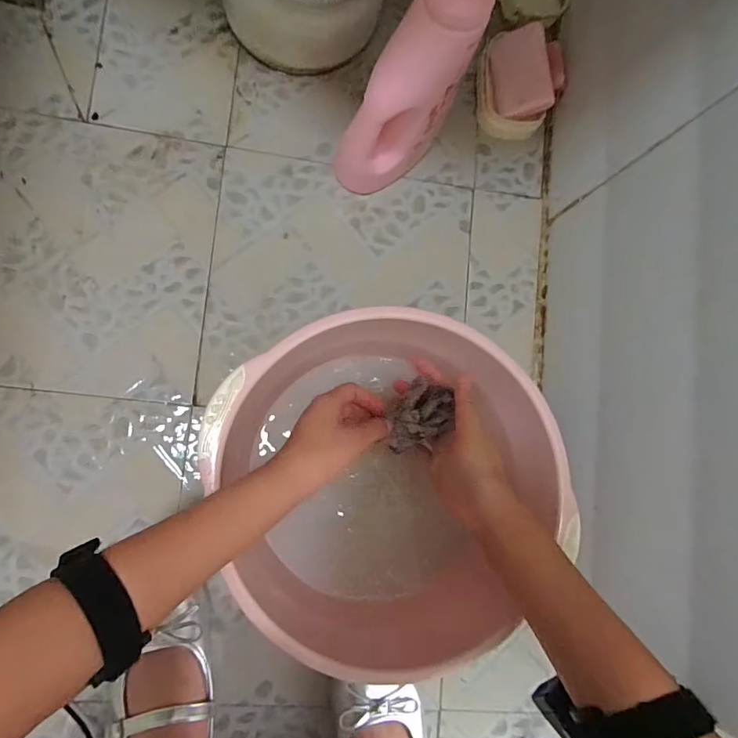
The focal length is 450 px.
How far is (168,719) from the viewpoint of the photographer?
0.371 m

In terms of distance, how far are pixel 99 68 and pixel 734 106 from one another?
1.970 ft

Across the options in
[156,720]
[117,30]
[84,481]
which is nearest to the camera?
[156,720]

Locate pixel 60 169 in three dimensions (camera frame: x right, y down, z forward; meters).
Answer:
(-0.333, -0.215, 0.463)

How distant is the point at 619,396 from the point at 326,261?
0.325m

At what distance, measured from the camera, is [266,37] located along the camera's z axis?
19.17 inches

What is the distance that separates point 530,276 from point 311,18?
36.9cm

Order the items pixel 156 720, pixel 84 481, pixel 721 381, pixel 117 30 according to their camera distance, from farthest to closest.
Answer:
pixel 117 30
pixel 84 481
pixel 156 720
pixel 721 381

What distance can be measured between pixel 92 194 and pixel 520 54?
0.520 m

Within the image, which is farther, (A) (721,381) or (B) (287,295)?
(B) (287,295)

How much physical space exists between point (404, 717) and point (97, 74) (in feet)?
2.469

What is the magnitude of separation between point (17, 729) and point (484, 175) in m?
0.637

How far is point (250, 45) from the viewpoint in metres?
0.505

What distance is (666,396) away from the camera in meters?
0.382

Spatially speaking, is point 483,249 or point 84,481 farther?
point 483,249

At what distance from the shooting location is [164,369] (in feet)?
1.510

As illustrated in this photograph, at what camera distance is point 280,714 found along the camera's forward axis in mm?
446

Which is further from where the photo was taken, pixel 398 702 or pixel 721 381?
pixel 398 702

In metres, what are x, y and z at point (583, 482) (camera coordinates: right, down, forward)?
(0.209, 0.113, 0.463)

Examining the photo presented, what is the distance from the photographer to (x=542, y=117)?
57.4cm

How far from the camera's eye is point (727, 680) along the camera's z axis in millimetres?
305

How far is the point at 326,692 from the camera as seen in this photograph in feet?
1.514

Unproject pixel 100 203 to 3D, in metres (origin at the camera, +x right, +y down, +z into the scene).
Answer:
(-0.291, -0.179, 0.467)
